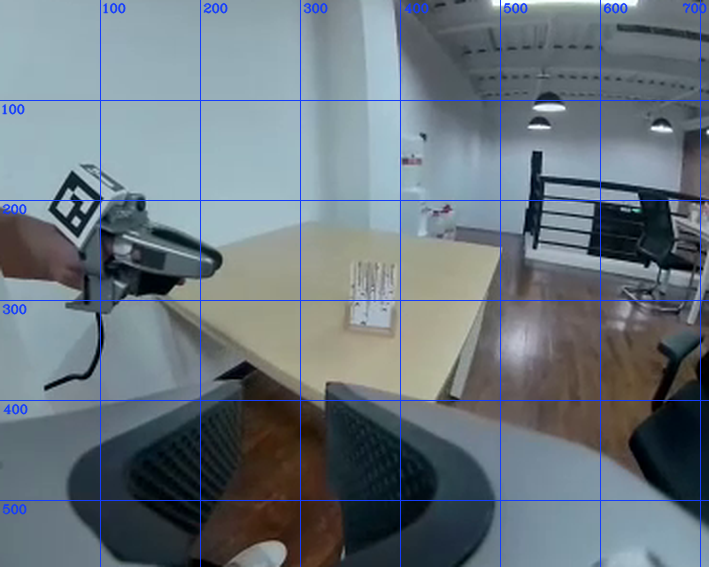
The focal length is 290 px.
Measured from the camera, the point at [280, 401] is 4.2 ft away.
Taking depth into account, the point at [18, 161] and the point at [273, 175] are 3.4 ft apart.
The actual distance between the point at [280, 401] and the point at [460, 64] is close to 16.8 ft.
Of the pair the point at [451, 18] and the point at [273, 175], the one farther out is the point at [451, 18].
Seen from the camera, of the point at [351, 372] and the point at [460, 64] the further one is the point at [460, 64].
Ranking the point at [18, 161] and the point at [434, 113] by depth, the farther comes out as the point at [434, 113].
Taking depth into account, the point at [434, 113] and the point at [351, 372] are 11.6 ft apart.
